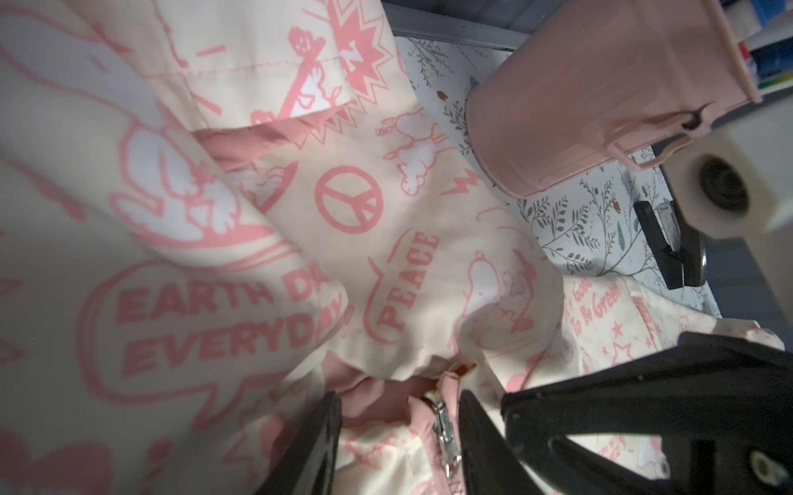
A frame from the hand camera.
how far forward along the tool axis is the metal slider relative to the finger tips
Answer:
6 millimeters
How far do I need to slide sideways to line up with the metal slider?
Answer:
Right 19 millimeters
